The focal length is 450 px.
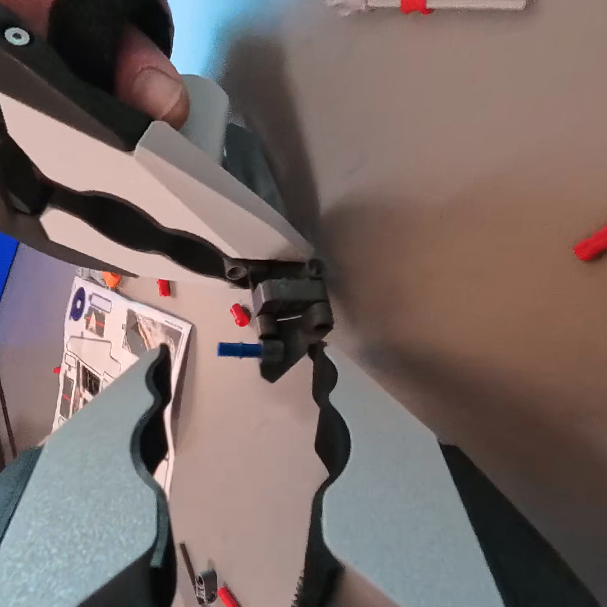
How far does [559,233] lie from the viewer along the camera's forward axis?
0.12 metres

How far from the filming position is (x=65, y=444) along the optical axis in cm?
8.3

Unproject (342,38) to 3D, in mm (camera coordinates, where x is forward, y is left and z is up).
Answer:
(171, -10, 82)

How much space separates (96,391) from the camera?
277 mm

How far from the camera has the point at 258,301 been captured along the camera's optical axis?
0.494ft

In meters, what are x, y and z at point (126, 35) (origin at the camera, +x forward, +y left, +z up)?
(0.145, 0.054, 0.075)

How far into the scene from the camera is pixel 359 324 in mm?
156

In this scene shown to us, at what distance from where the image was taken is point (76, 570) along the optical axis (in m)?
0.06

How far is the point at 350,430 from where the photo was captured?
0.310ft

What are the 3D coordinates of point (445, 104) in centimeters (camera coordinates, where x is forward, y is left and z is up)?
(14.5, -3.7, 5.1)

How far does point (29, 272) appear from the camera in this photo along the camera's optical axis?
1.321ft

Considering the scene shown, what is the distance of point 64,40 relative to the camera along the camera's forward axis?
13.6 centimetres
